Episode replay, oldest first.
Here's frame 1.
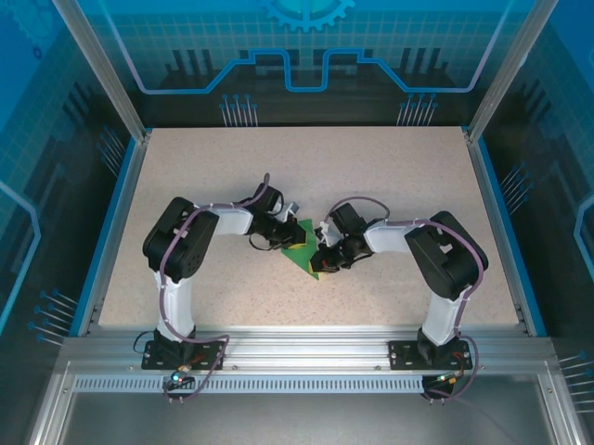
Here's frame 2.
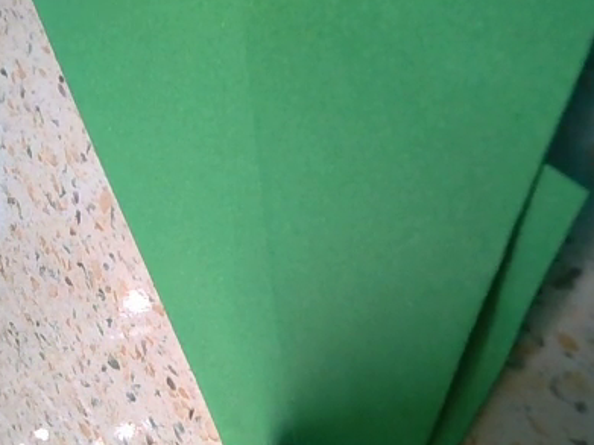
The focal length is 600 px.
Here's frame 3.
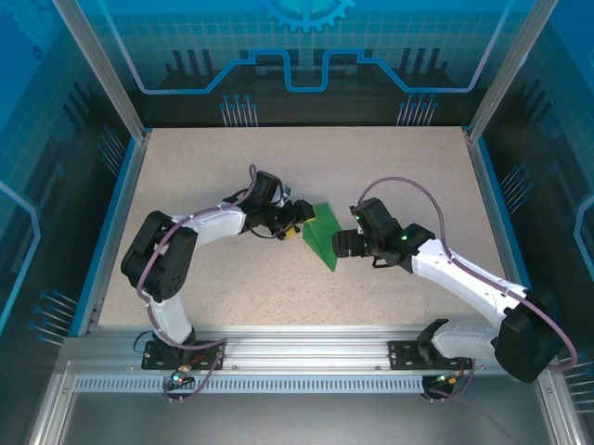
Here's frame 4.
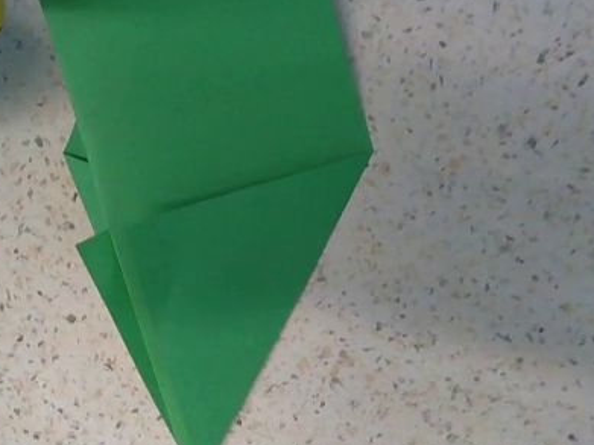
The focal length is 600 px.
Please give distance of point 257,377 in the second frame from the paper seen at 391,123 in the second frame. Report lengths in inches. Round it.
About 2 in apart.
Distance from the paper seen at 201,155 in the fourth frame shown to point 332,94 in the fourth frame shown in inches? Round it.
Straight line: 2 in.
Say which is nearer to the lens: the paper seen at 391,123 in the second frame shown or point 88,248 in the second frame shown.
The paper seen at 391,123 in the second frame shown.
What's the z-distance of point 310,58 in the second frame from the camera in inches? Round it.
About 3 in.
